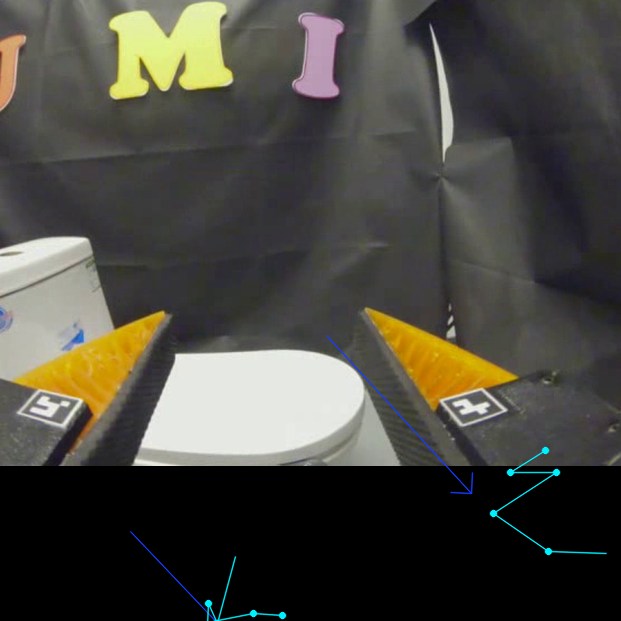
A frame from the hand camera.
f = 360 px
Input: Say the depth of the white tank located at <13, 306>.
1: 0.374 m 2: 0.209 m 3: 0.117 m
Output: 1
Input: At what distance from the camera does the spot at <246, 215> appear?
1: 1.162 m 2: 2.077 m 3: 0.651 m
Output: 1
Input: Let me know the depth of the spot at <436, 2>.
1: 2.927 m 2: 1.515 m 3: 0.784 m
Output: 3
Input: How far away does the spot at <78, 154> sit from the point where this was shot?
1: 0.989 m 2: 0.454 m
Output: 1
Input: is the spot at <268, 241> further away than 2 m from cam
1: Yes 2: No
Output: 2
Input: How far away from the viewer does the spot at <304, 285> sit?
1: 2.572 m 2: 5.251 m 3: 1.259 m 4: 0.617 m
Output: 3
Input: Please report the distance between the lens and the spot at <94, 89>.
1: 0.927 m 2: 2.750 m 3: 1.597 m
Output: 1
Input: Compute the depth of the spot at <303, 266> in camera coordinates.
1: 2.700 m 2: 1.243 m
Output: 2
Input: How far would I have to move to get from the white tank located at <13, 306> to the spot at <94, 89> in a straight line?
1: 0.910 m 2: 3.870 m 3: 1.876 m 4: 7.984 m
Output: 1
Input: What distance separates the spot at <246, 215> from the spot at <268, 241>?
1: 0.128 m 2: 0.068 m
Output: 1
